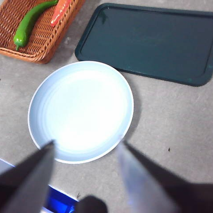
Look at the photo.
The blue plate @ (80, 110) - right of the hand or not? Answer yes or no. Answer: No.
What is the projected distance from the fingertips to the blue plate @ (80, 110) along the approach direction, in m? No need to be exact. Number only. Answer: 0.25
